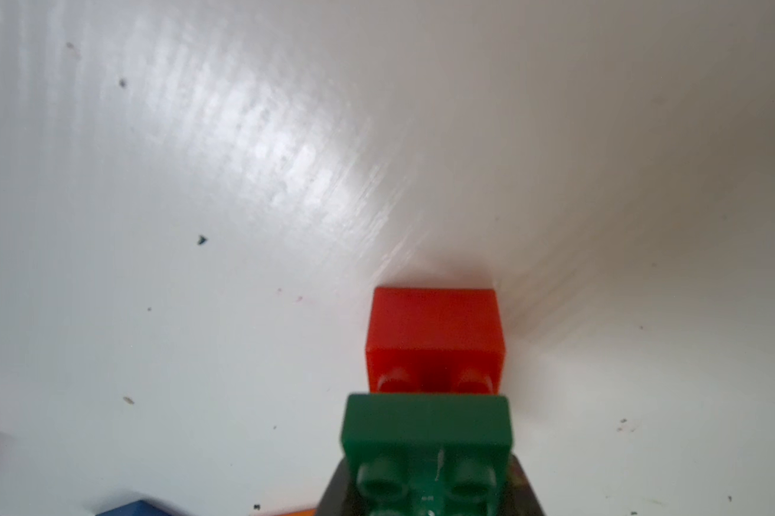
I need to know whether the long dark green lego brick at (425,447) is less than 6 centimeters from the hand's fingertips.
Yep.
